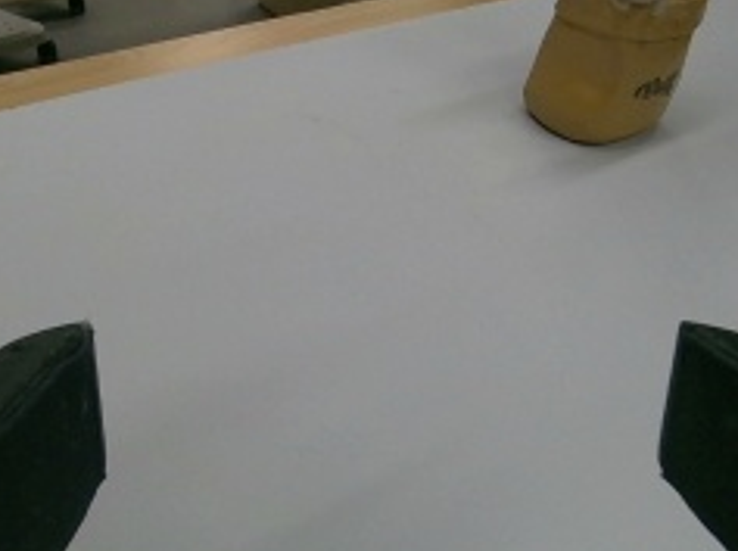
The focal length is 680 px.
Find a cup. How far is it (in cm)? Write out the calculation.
Location: (605, 70)
Endpoints: (552, 24), (679, 74)
Apparent span = √((679 − 552)² + (74 − 24)²) = 136 px
Real span ≈ 7.4 cm
Distance from the camera = focal length × real span / apparent span = 680 × 7.4 / 136 = 37.0 cm
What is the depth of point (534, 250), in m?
0.310
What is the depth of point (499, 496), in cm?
21.7
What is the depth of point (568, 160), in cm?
36.8
